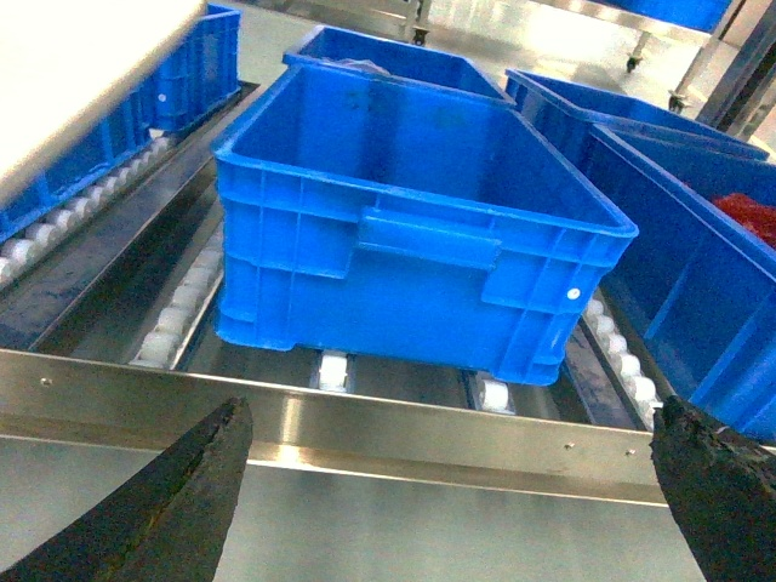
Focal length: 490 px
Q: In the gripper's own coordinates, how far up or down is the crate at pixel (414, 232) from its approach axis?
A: 5.6 cm down
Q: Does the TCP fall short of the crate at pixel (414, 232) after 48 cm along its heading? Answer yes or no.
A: no
